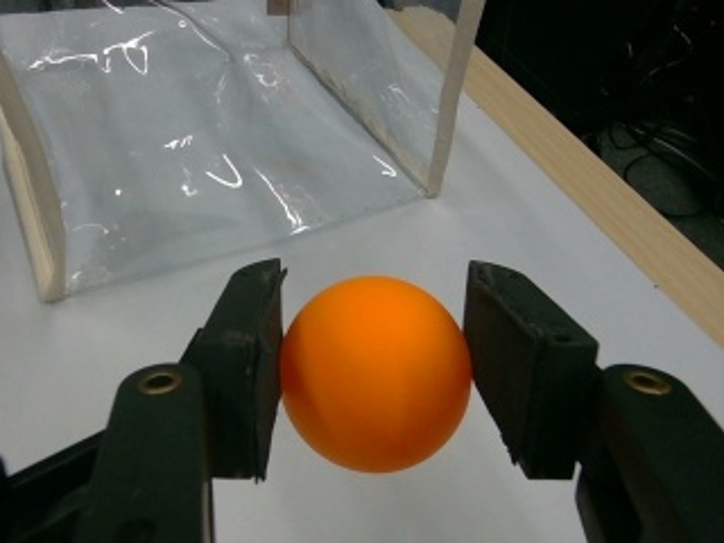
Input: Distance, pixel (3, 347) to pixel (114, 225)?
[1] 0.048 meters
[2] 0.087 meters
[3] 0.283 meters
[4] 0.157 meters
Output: 2
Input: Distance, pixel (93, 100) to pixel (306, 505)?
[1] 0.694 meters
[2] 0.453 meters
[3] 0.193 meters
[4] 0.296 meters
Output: 4
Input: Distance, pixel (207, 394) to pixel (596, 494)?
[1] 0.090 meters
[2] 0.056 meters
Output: 2
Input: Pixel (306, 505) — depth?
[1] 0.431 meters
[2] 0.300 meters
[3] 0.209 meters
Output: 3
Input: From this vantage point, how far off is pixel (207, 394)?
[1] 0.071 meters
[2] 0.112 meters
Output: 1
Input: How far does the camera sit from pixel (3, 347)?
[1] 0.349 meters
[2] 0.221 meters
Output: 2
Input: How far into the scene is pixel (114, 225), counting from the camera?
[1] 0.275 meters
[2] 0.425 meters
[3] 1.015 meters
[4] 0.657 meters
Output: 1
